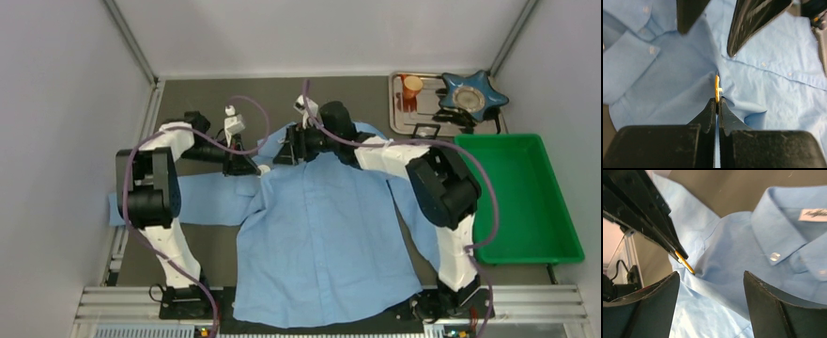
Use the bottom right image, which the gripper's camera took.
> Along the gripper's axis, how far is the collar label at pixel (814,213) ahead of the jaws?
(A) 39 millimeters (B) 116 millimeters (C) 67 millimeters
(C) 67 millimeters
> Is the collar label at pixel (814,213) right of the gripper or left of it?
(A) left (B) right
(B) right
